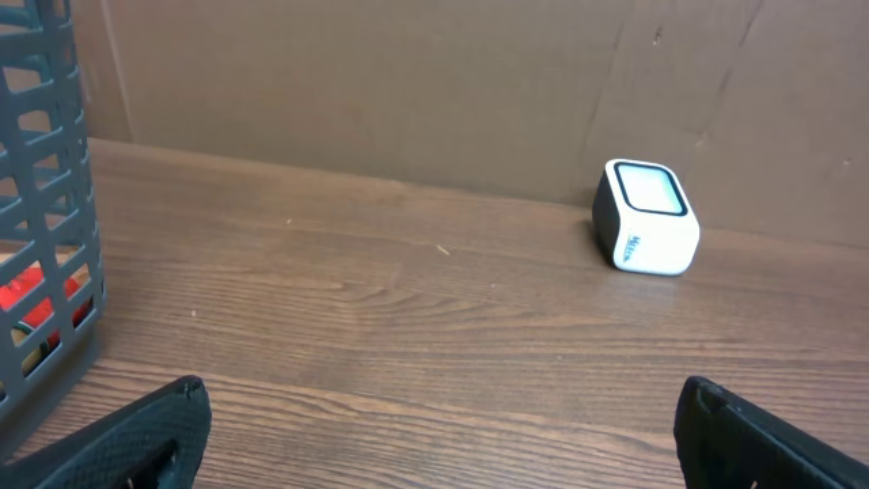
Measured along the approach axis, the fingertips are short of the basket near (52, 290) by 11.5 cm.
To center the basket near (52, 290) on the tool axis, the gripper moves 19.2 cm left and 4.4 cm down.
